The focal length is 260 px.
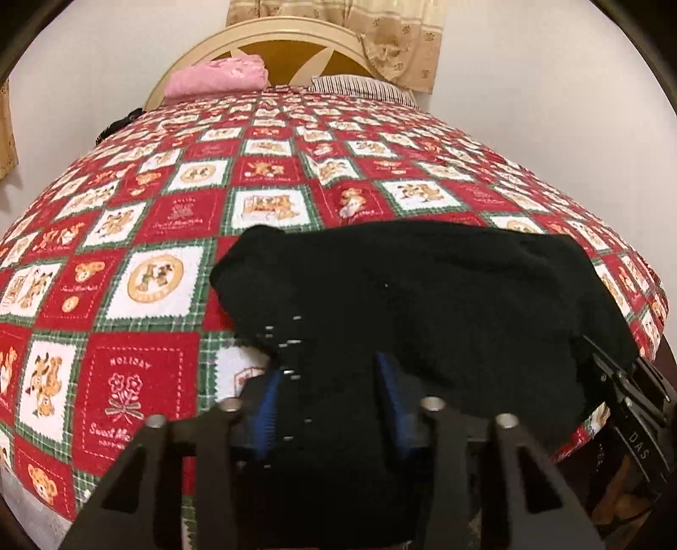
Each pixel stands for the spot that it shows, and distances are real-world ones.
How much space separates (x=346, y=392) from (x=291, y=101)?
3.325 feet

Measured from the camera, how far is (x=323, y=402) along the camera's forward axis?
9.9 cm

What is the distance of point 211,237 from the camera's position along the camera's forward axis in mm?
206

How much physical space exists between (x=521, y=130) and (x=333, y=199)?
1.833 metres

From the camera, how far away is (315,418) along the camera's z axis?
9.4 cm

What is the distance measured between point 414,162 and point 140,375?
0.437 m

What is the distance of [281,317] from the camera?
4.74 inches

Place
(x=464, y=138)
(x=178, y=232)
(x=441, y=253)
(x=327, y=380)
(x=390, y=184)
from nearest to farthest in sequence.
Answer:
(x=327, y=380) < (x=441, y=253) < (x=178, y=232) < (x=390, y=184) < (x=464, y=138)

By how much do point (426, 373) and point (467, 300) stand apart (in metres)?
0.050

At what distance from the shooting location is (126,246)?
0.188 m

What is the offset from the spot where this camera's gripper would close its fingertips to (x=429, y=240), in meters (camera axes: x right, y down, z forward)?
(0.063, -0.065, 0.023)

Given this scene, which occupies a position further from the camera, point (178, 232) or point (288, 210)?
point (288, 210)

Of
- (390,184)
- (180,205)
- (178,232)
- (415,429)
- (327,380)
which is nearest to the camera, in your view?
(415,429)

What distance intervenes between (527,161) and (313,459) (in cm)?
192.8

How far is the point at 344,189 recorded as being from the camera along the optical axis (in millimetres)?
278

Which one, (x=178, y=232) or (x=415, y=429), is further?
(x=178, y=232)

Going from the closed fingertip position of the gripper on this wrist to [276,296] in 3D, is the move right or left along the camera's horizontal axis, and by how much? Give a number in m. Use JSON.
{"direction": "left", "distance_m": 0.027}

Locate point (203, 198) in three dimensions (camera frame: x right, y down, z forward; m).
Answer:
(-0.141, -0.100, 0.249)

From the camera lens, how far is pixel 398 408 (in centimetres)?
7.2

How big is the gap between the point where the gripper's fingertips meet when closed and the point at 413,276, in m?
0.062

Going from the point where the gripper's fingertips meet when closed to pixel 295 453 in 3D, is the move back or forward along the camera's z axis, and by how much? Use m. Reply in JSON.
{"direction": "back", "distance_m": 0.050}

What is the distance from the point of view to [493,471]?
4.5 centimetres

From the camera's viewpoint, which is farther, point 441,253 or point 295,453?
point 441,253

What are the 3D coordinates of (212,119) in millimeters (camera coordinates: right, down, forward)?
(-333, -477, 559)

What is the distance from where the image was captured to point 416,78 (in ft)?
4.267

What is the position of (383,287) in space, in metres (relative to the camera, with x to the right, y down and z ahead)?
(0.027, -0.001, 0.134)

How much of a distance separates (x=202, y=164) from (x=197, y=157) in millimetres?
36
